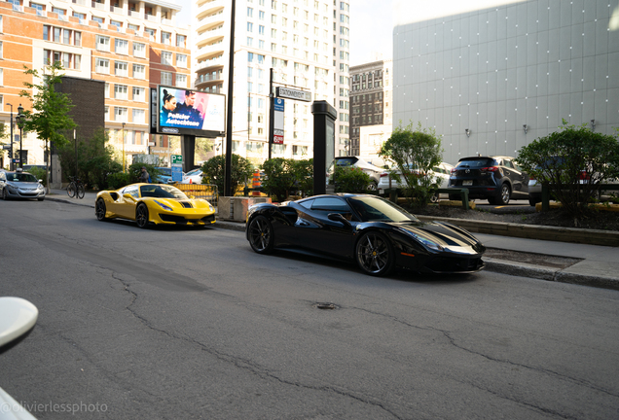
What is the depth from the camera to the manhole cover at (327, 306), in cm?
560.7
